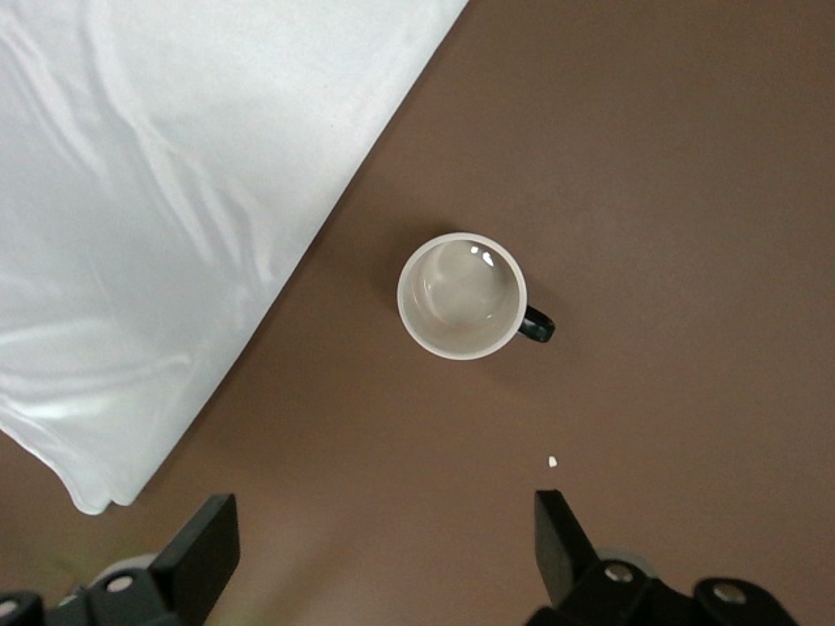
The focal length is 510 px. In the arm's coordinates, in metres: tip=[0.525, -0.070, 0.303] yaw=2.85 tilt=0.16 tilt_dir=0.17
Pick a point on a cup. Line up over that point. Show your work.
Cup: pixel (462, 292)
Spot straight below the gripper: (453, 318)
Error right in the image ~ 0.008 m
Error up in the image ~ 0.024 m
Image right, in the arm's axes = (cos(yaw), sin(yaw)) = (cos(2.85), sin(2.85)) = (-0.958, 0.287)
Image up, in the arm's axes = (-sin(yaw), cos(yaw)) = (-0.287, -0.958)
Move = error right * image right + error up * image up = 0.008 * (-0.958, 0.287) + 0.024 * (-0.287, -0.958) = (-0.015, -0.021) m
Target = tip + move = (0.525, -0.070) + (-0.015, -0.021) = (0.510, -0.091) m
Length of the move = sqrt((-0.015)**2 + (-0.021)**2) = 0.026 m
Lined up to begin with (within 0.02 m)? 0.026 >= 0.02, so no
